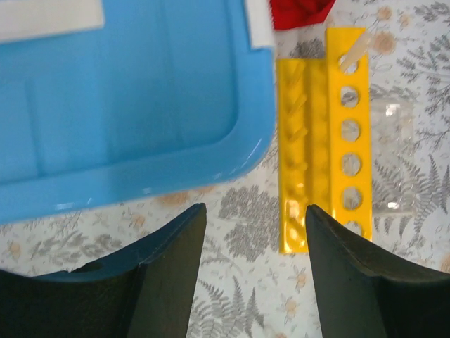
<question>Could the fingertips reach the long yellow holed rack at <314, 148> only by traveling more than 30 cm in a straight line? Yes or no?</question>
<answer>no</answer>
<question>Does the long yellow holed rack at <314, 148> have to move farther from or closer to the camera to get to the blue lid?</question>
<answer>closer</answer>
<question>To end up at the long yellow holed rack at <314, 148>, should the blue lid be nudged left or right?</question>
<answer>right</answer>
